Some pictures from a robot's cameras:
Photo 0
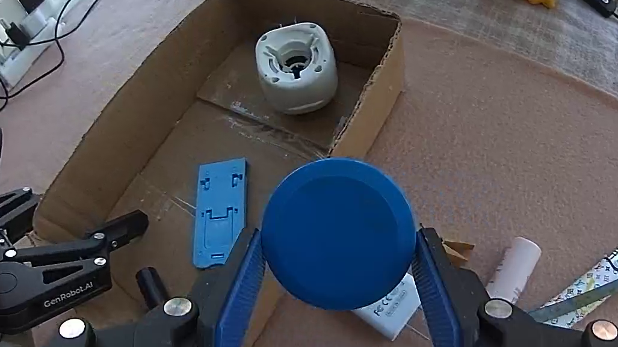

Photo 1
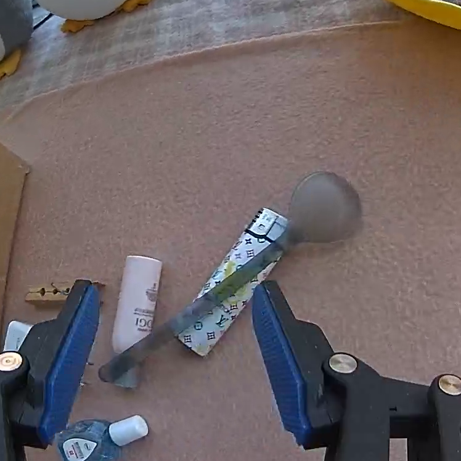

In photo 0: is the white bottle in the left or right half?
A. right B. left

A.

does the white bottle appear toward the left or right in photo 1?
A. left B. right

A.

